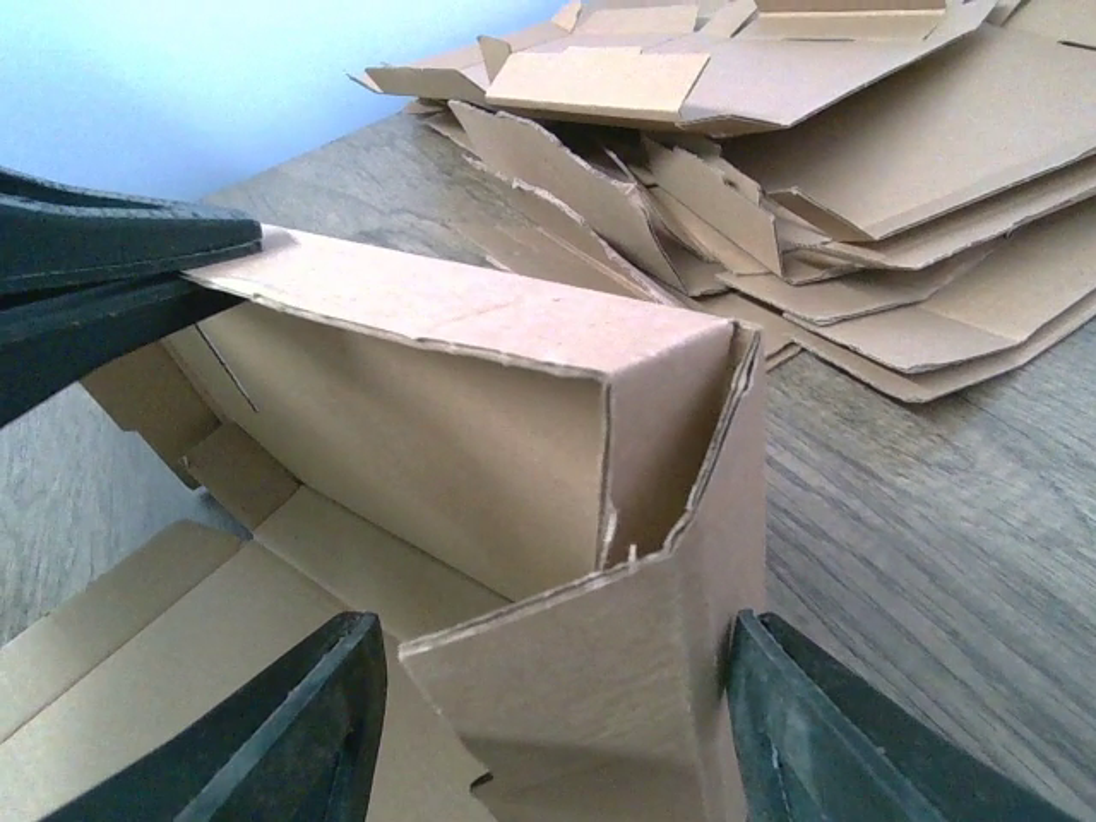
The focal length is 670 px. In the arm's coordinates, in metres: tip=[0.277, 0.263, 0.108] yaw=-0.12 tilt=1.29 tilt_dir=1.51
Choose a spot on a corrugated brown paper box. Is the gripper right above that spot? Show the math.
Corrugated brown paper box: pixel (576, 620)
Spot straight below the gripper: below the image
Error right in the image ≈ 0.006 m
Error up in the image ≈ -0.007 m, ignoring height (the point only appears above the landing spot because of the viewpoint)
Image right, in the arm's axes = (cos(yaw), sin(yaw)) = (cos(-0.12), sin(-0.12)) = (0.993, -0.120)
Image up, in the arm's axes = (-sin(yaw), cos(yaw)) = (0.120, 0.993)
Move = error right × image right + error up × image up = 0.006 × (0.993, -0.120) + (-0.007) × (0.120, 0.993) = (0.005, -0.008) m
Goal = tip + move = (0.277, 0.263) + (0.005, -0.008) = (0.282, 0.255) m
Length of the move = √(0.005² + (-0.008)²) = 0.009 m
Lined up (within 0.02 m)? 0.009 < 0.02, so yes
